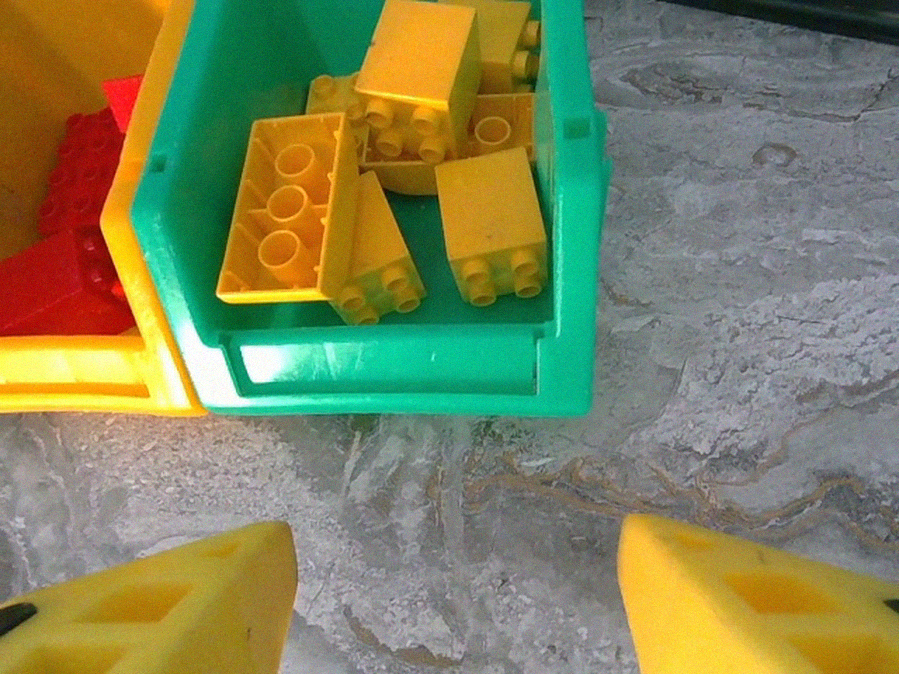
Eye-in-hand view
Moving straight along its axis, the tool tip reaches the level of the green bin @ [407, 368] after 70 mm.
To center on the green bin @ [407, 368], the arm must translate left.
